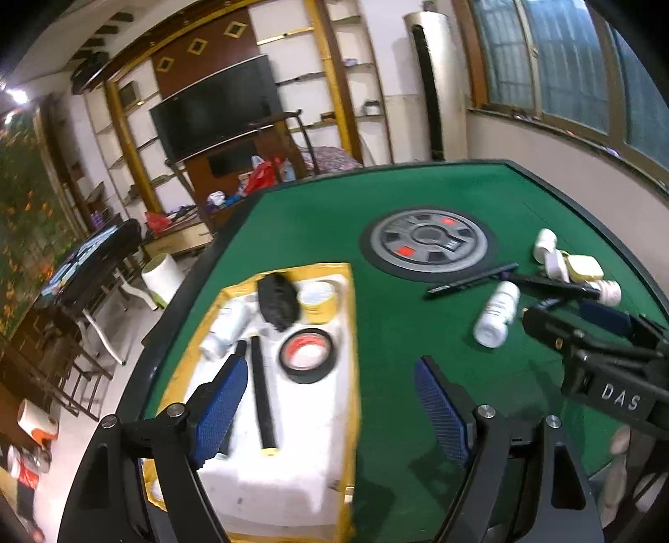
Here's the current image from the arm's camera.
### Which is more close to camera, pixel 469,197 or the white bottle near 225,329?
The white bottle near 225,329 is the nearer one.

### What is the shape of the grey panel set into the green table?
It is round.

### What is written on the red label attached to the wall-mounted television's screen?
The television screen has no red label.

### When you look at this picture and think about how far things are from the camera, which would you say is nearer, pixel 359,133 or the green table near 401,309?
Closer: the green table near 401,309

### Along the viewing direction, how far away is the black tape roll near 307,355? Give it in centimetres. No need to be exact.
It's 26 cm away.

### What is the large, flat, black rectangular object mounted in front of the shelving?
It is a television.

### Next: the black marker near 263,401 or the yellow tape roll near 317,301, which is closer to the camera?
The black marker sits closer.

